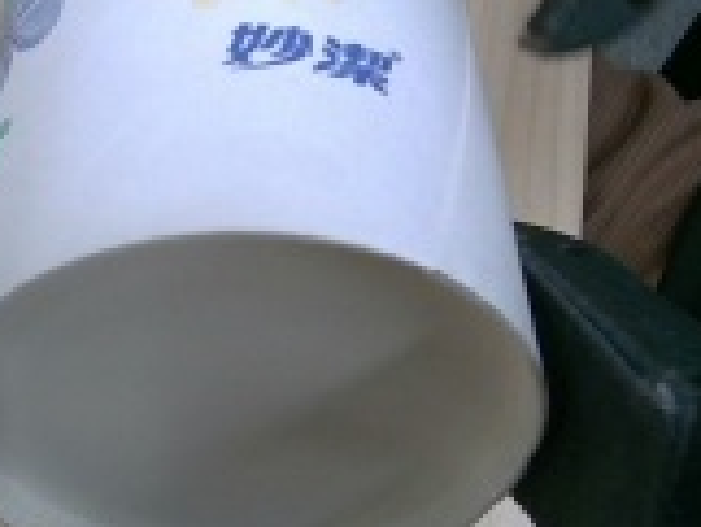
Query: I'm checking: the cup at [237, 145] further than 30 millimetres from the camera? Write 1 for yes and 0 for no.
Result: 1
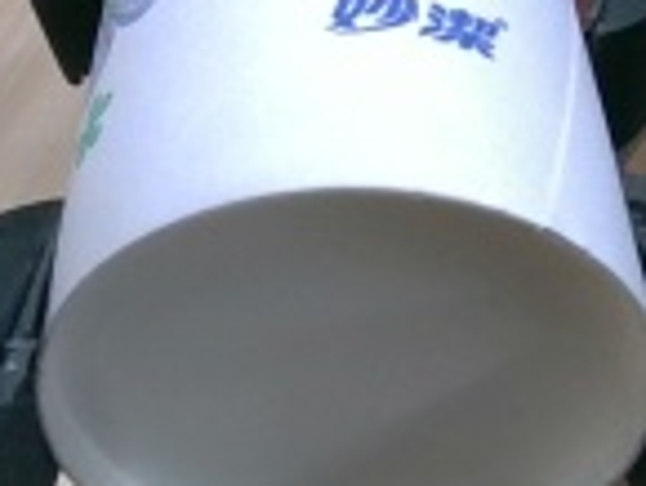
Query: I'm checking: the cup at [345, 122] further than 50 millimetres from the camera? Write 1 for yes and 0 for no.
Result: 1
